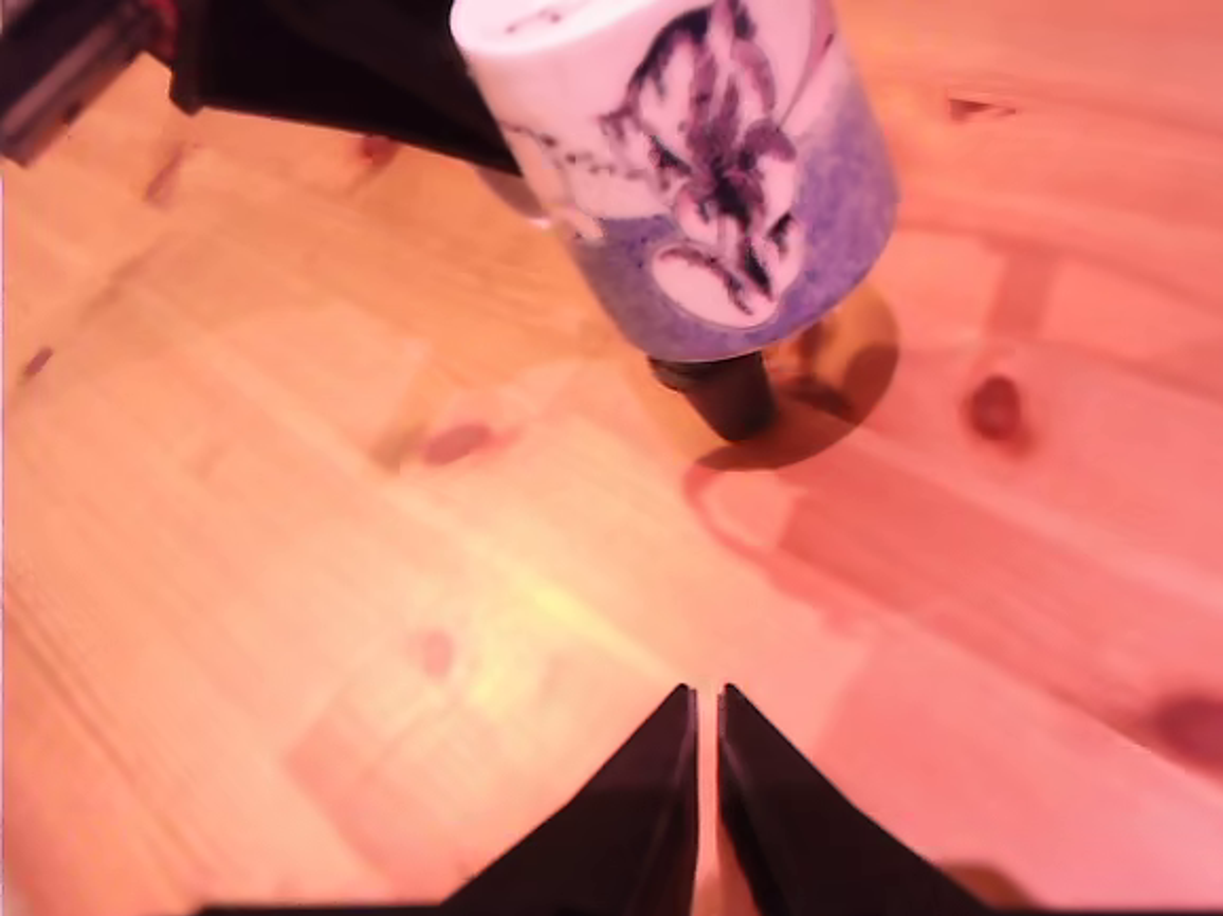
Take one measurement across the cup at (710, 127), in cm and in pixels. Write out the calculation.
True size ~ 7.2 cm
Opposite edges: (542, 206), (851, 61)
Size in pixels = sqrt((851 - 542)**2 + (206 - 61)**2) = 341 px
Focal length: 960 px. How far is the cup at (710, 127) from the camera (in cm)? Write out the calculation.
Distance = focal length * true size / size in pixels = 960 * 7.2 / 341 = 20.3 cm
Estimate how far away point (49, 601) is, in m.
0.386
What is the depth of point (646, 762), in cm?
10.5
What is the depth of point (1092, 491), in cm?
25.9
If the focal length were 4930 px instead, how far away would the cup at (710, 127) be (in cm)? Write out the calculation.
Distance = focal length * true size / size in pixels = 4930 * 7.2 / 341 = 104.1 cm
